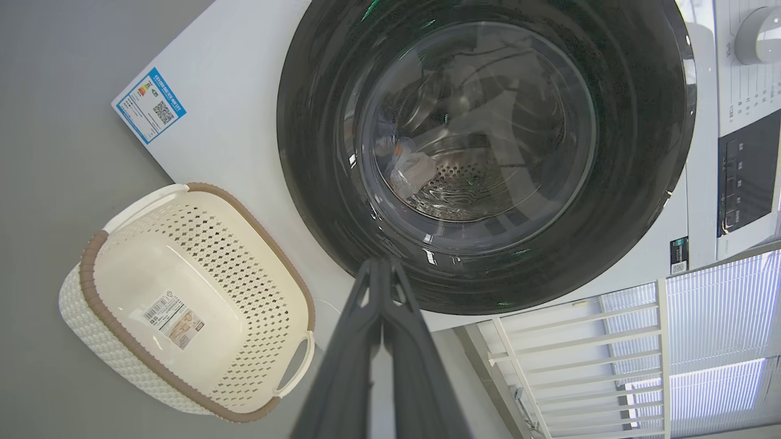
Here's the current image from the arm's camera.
### Could a parallel gripper set to 0.18 metres close around the basket?
a: Yes b: No
b

### Which has the larger distance to the camera, the basket or the washing machine?
a: the basket b: the washing machine
a

